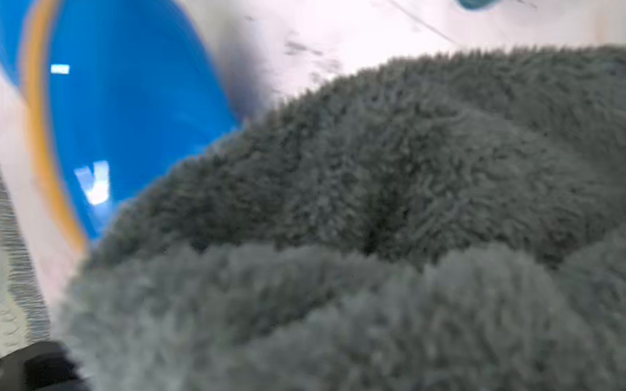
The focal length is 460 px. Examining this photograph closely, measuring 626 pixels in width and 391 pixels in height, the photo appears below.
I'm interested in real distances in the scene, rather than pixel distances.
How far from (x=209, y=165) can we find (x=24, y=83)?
18.4 cm

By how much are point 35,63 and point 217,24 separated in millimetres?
77

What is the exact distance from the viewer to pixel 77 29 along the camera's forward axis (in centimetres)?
22.2

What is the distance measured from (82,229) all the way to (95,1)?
0.285 feet

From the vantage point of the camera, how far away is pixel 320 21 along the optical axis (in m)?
0.206

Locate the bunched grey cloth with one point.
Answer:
(468,310)

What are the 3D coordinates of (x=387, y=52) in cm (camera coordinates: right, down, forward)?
(3.0, -5.0, 18.1)

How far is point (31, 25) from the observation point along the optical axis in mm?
230

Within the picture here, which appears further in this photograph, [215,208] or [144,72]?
[144,72]

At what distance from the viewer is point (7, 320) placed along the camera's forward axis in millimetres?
704

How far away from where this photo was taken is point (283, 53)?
0.227 m

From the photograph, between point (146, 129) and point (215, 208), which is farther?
point (146, 129)

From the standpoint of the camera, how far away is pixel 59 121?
22.5 cm

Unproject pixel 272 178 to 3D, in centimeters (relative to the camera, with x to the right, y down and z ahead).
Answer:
(-0.5, -0.2, 7.7)

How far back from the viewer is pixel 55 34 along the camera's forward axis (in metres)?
0.223

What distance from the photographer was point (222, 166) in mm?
79

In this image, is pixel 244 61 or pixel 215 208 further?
pixel 244 61
